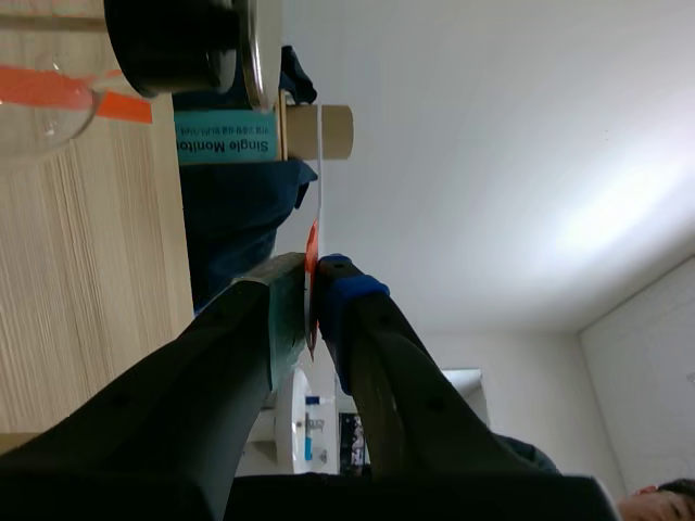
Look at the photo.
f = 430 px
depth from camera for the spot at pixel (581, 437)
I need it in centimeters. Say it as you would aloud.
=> Two hundred thirty-nine centimetres
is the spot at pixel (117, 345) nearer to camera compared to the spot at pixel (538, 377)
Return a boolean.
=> True
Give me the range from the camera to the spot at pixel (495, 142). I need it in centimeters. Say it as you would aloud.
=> One hundred seventeen centimetres
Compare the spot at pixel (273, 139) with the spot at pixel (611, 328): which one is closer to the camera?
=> The spot at pixel (273, 139)
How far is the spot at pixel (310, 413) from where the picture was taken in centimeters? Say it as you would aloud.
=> Two hundred forty-eight centimetres
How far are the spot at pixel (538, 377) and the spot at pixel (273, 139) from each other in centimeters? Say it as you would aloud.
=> Two hundred forty-six centimetres
